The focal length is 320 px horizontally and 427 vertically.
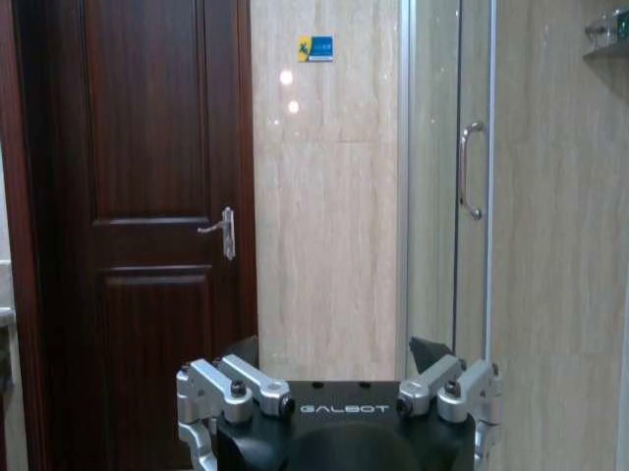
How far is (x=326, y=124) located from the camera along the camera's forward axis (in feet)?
3.754

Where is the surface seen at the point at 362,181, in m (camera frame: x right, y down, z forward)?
(0.158, -0.164, 1.165)

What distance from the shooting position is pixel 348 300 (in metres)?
1.187

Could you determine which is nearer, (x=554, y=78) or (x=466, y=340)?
(x=466, y=340)

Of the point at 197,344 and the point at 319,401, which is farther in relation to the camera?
the point at 197,344

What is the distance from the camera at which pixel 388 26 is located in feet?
3.734

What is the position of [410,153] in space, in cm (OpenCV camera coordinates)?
(32.6, -23.4, 113.6)

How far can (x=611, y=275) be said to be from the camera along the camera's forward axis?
1.215 m

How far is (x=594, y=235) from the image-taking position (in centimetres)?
120.9

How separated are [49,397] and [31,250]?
415 mm

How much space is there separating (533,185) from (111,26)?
1637 mm

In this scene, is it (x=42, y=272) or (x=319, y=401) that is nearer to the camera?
(x=319, y=401)

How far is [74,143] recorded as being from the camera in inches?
46.63

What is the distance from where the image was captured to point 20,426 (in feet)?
3.770

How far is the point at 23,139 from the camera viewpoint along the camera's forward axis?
3.520ft

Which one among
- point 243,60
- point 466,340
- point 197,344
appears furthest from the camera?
point 197,344

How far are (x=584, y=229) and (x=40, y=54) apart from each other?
2.061m

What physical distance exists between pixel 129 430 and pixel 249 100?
1.093 meters

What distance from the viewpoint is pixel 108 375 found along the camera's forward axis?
1252mm

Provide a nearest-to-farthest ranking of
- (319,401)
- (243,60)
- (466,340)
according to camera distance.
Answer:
(319,401)
(466,340)
(243,60)

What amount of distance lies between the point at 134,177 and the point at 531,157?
150.1cm

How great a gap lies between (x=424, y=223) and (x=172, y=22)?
43.16 inches

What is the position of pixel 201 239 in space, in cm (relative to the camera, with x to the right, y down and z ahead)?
(-45.6, -0.3, 123.7)
